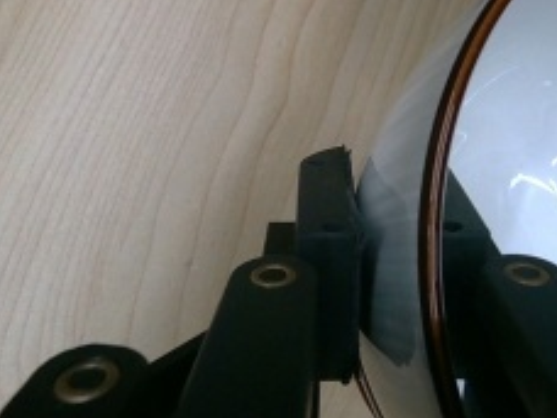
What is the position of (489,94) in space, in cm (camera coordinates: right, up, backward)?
(5.7, 3.1, -13.7)

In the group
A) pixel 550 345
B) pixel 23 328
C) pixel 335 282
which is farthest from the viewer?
pixel 23 328

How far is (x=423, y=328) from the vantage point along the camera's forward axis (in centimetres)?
7.6

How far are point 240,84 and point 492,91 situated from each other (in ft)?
0.337

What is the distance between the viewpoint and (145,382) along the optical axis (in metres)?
0.065

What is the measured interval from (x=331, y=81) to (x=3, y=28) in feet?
0.412

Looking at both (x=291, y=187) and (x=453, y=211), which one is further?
(x=291, y=187)

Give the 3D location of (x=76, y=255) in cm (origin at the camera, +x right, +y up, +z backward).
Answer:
(-7.2, -1.7, -20.1)

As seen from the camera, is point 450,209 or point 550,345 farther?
point 450,209

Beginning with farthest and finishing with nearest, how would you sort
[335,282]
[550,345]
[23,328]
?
[23,328] → [335,282] → [550,345]

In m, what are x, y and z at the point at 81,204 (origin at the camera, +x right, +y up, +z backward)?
(-0.071, 0.002, -0.204)

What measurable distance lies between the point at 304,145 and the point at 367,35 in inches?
2.09

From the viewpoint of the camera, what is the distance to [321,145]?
0.675ft

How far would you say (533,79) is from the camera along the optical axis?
0.445 ft

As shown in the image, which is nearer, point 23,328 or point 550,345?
point 550,345

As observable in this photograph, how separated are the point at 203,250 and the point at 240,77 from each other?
68 mm

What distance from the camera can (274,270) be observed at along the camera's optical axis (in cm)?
8.1

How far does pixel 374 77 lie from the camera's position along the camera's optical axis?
0.693 feet

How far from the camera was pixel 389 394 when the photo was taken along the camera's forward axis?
92mm

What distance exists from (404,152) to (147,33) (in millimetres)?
153

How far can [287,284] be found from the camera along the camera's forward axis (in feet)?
0.251

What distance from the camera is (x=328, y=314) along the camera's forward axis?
8.5cm
